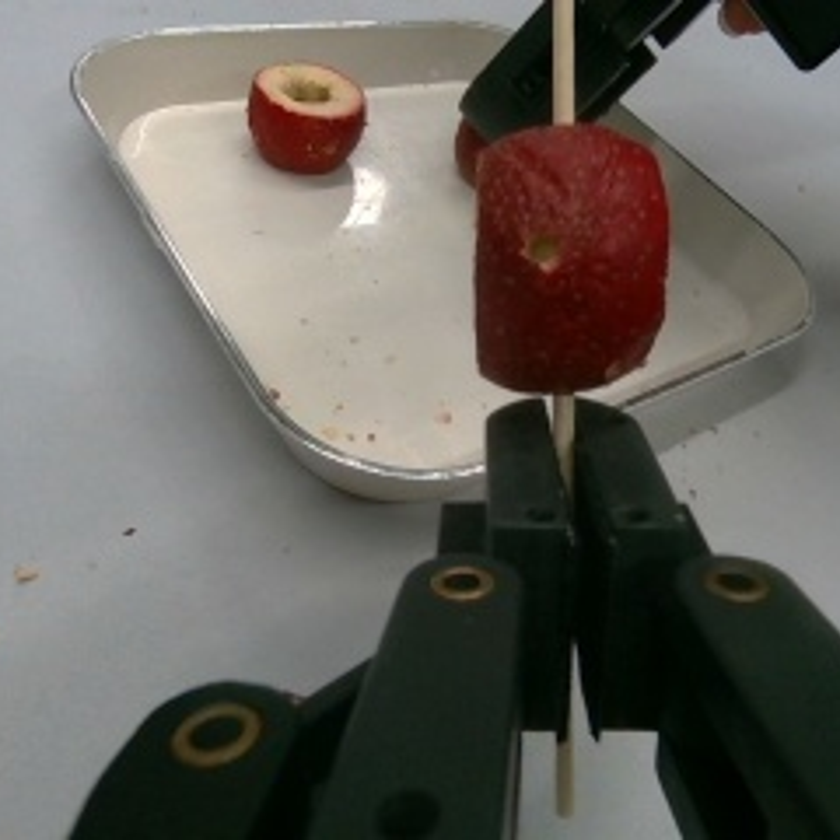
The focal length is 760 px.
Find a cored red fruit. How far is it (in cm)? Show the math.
Pixel: (572, 190)
Opposite edges: (572, 127), (572, 390)
Apparent size = 390 − 127 = 263 px
Actual size ≈ 2.6 cm
Depth = focal length × actual size ÷ apparent size = 760 × 2.6 ÷ 263 = 7.5 cm
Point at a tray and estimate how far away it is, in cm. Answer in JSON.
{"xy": [320, 260], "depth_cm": 17.8}
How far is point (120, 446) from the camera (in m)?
0.137
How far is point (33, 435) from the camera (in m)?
0.133
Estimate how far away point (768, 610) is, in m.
0.062
